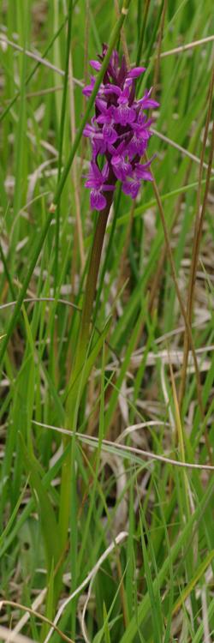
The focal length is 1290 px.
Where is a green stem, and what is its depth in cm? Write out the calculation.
Position in the image: (74, 380)
Edge pixels: (62, 547), (110, 192)
Span in the image = √((110 − 62)² + (547 − 192)²) = 358 px
True span ≈ 13.5 cm
Distance from the camera = focal length × true span ÷ span in the image = 1290 × 13.5 ÷ 358 = 48.6 cm
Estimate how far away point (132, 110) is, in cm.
43.4
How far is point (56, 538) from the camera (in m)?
0.511
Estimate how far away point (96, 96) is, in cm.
43.8
